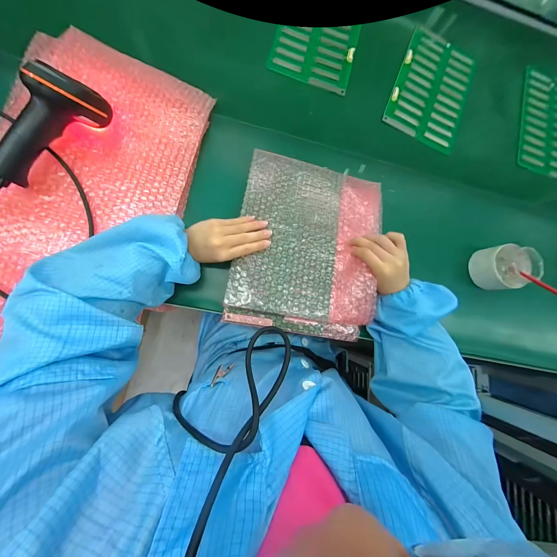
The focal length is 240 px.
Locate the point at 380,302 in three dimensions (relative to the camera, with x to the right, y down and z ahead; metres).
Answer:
(0.171, 0.041, 0.395)

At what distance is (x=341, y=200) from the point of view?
0.429 metres

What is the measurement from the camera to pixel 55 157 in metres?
0.353

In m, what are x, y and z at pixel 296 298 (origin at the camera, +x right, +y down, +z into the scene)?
(0.029, 0.032, 0.377)

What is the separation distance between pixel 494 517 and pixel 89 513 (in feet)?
1.004

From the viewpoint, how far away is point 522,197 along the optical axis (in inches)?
22.39

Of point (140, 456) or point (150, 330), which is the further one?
point (150, 330)

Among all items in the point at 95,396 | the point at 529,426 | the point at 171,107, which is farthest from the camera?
the point at 529,426

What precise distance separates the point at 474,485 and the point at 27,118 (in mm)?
663

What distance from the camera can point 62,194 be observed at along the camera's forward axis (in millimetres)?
353

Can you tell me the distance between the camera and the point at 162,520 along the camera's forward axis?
14.9 cm

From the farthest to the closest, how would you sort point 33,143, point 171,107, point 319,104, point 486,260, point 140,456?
1. point 319,104
2. point 486,260
3. point 171,107
4. point 33,143
5. point 140,456

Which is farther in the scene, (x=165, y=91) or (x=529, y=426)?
(x=529, y=426)

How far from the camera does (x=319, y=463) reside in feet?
0.663

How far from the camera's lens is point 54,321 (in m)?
0.249

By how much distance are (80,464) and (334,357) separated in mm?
535

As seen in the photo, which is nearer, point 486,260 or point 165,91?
point 165,91

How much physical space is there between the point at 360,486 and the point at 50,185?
1.736 feet

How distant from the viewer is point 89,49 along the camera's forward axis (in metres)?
0.393

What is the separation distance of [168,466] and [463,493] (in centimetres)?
25.5

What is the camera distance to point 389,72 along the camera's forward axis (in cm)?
52.1

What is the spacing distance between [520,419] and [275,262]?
28.49 inches

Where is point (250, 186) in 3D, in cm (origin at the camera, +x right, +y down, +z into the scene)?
(-4.8, -15.8, 40.2)
